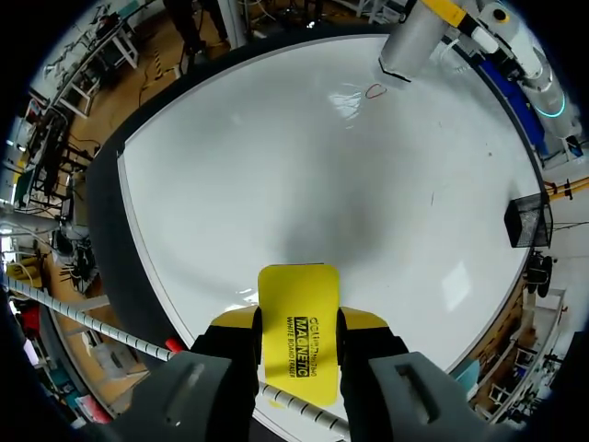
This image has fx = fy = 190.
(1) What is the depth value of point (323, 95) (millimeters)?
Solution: 205 mm.
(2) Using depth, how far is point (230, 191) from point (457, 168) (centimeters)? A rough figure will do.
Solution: 30 cm.
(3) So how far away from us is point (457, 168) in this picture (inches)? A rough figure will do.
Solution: 8 in.
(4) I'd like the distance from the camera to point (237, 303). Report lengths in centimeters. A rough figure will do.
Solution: 18 cm.
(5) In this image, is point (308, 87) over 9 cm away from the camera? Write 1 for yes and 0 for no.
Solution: 1
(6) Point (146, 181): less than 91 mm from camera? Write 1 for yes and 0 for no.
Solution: 0
